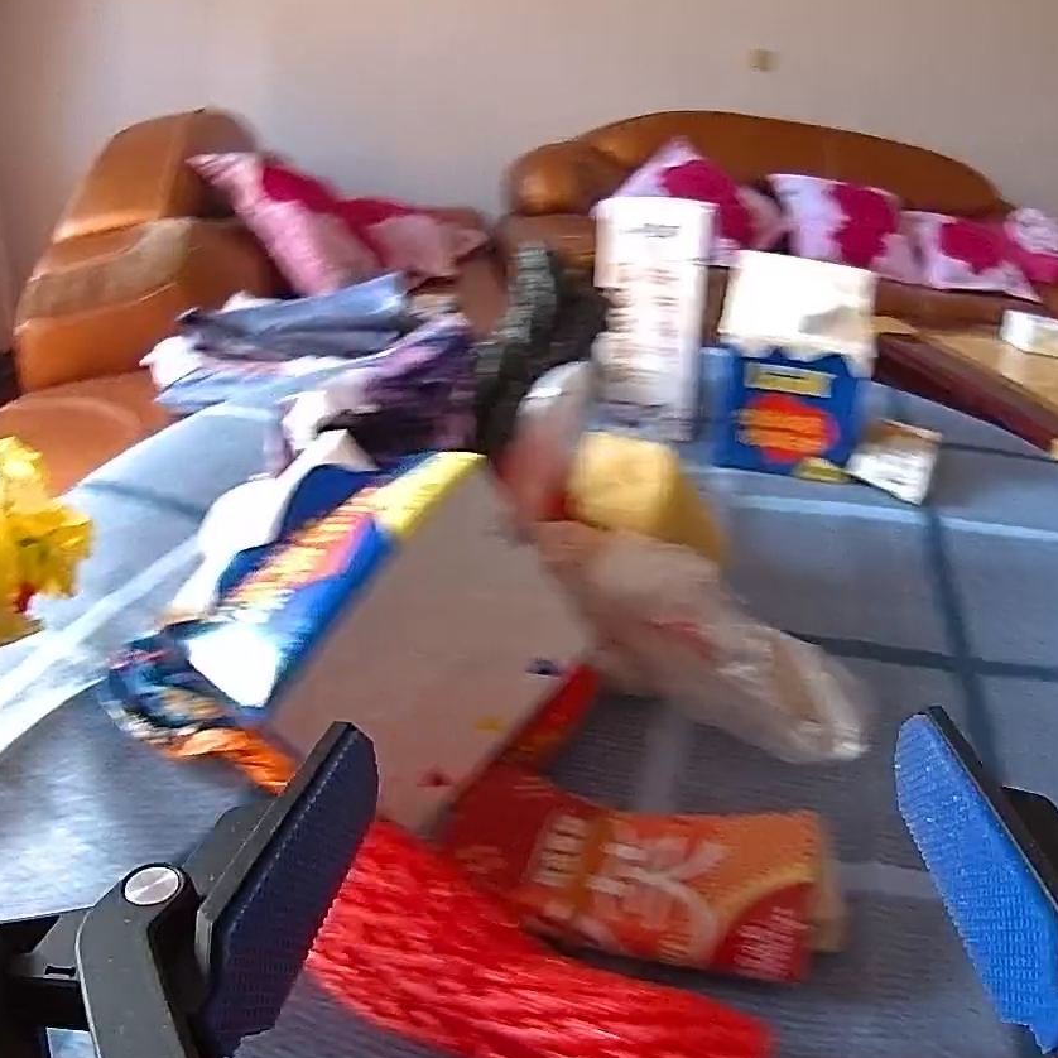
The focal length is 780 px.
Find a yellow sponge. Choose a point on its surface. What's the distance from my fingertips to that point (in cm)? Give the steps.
Where the fingertips would meet: at (634, 733), depth ≈ 12.9 cm
Yellow sponge: at (621, 480), depth ≈ 24.6 cm
Ahead = object depth − fingertip depth = 24.6 − 12.9 = 11.7 cm
Right of the fingertips ≈ -0.3 cm
Down from the fingertips ≈ -4.9 cm
Distance = √(ahead² + right² + down²) = √(11.7² + (-0.3)² + (-4.9)²) = 12.7 cm
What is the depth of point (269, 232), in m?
1.387
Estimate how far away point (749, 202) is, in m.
2.279
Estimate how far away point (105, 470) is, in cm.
33.5
